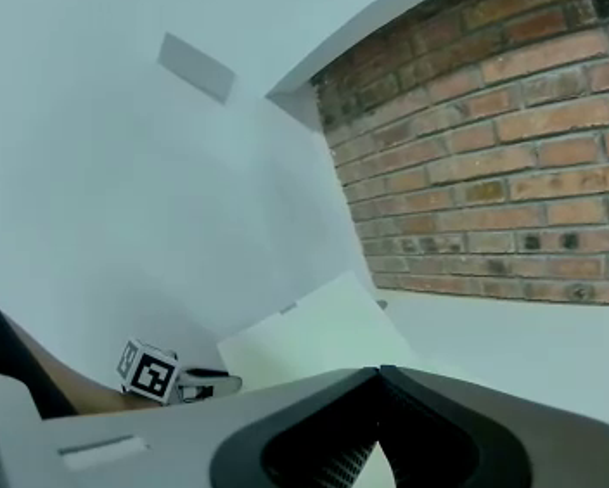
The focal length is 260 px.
Given pixel (255, 85) and pixel (495, 57), the farther one from the lens is pixel (255, 85).
Given pixel (163, 90) and pixel (526, 205), the farther one from the lens is pixel (163, 90).
The z-distance from the camera to pixel (348, 267) is 81.8 centimeters.
The camera sees pixel (352, 177) at a depth of 74.1 centimeters.
